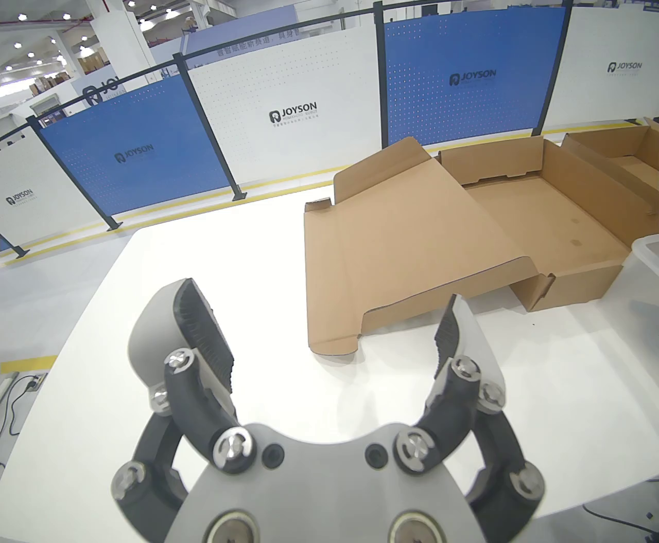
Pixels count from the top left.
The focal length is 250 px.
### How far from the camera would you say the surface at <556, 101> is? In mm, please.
1938

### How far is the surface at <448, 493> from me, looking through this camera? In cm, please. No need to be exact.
5

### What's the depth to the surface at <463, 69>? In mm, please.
1821

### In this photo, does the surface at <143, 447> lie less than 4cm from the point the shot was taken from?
no

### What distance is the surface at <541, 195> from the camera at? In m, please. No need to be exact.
0.42

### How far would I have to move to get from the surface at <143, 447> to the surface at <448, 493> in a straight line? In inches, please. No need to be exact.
3

